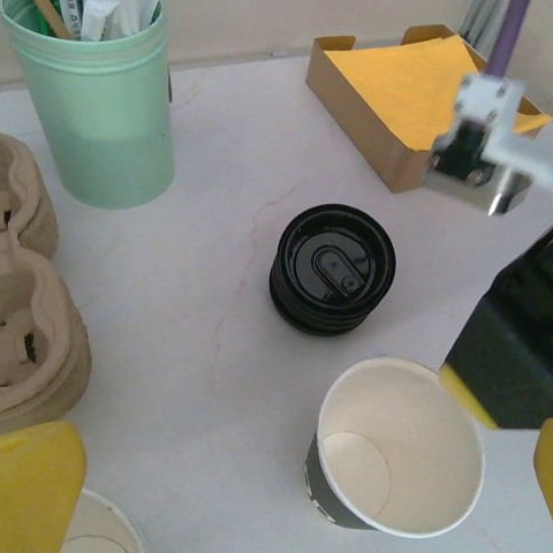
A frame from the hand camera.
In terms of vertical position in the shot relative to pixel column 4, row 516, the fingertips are further up.
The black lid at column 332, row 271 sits 10.5 inches from the gripper's fingertips.
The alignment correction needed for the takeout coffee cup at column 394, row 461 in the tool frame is 2.3 inches right and 6.7 inches down.
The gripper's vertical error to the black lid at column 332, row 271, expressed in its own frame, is 3.1 inches down.
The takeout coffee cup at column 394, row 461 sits 9.1 inches from the gripper's fingertips.
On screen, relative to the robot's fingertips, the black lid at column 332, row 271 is higher.
